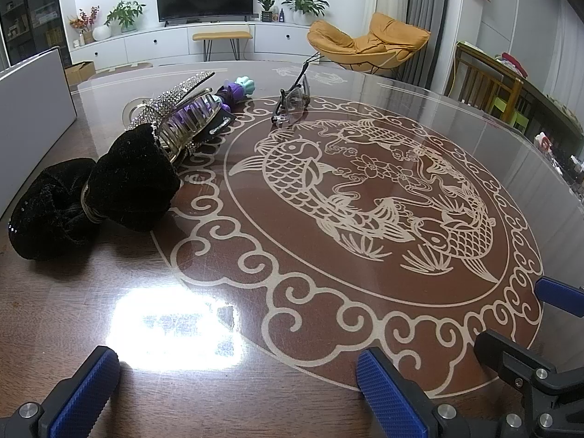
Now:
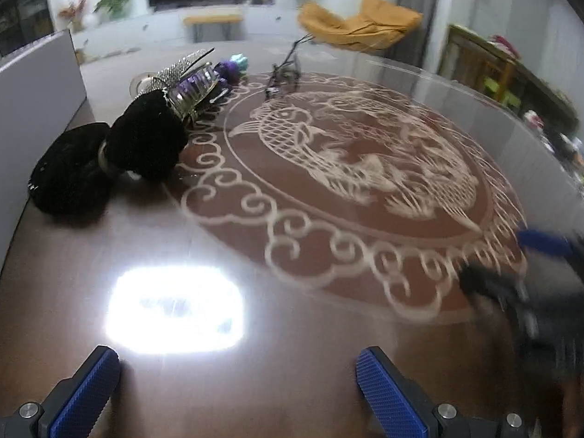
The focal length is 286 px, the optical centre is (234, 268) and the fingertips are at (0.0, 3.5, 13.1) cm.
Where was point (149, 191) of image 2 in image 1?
[136, 243]
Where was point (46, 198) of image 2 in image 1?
[26, 244]
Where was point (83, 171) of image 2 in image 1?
[65, 216]
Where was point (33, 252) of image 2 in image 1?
[13, 298]
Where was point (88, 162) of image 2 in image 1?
[71, 206]
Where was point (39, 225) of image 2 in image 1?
[19, 272]
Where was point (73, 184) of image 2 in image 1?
[55, 230]
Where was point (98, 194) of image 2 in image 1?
[82, 243]
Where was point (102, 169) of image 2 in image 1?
[85, 214]
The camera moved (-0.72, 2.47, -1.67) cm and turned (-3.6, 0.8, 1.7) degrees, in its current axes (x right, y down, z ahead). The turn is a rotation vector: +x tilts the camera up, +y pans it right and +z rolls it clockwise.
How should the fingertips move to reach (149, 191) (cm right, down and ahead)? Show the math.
In image 1: (136, 243)
Lens distortion: too large to triangulate
Depth by eye ~ 16.8 cm
Right of the camera ~ -5.3 cm
Down from the camera ~ -4.8 cm
Offset = (right, down, depth) - fingertips = (-5.3, -4.8, 16.8) - (0.0, 3.5, 13.1) = (-5.3, -8.3, 3.7) cm
Would closing now pinch that exact spot? no
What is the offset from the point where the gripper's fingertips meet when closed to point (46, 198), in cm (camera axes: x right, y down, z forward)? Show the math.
In image 1: (26, 244)
Lens distortion: too large to triangulate
Depth by eye ~ 14.6 cm
Right of the camera ~ -11.7 cm
Down from the camera ~ -4.3 cm
Offset = (right, down, depth) - fingertips = (-11.7, -4.3, 14.6) - (0.0, 3.5, 13.1) = (-11.7, -7.8, 1.5) cm
Would closing now pinch that exact spot? no
